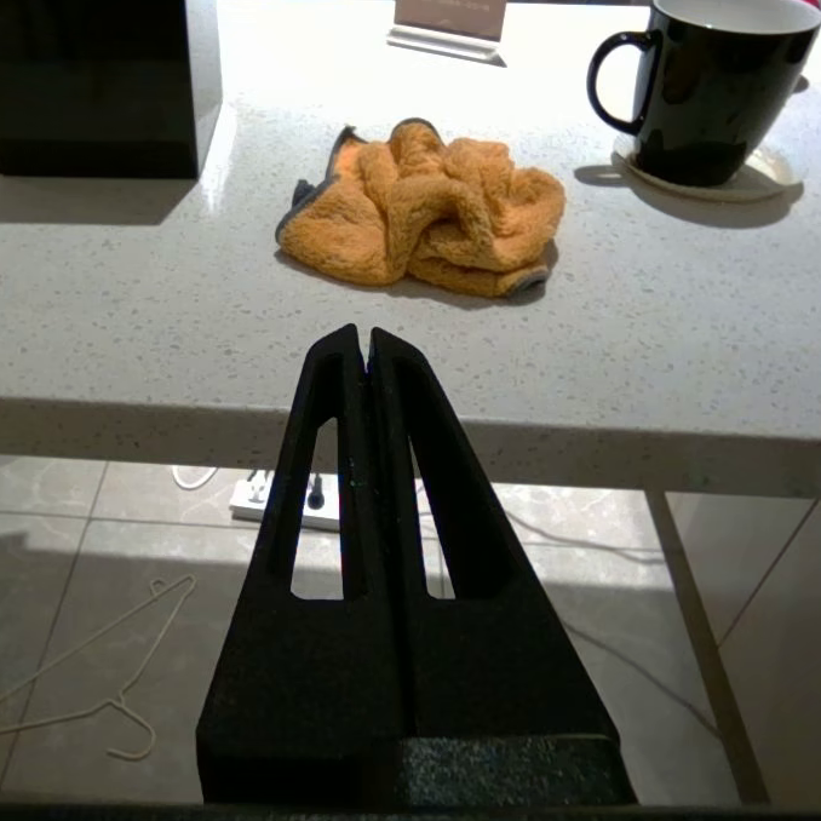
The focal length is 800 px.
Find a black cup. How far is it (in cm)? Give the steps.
Location: (713, 79)
Edge pixels: (618, 34), (778, 114)
Span in pixels = √((778 − 618)² + (114 − 34)²) = 179 px
True span ≈ 10.6 cm
Distance from the camera = focal length × true span / span in pixels = 800 × 10.6 / 179 = 47.4 cm
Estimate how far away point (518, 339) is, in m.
0.388
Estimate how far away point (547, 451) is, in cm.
35.3
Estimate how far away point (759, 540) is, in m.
1.014
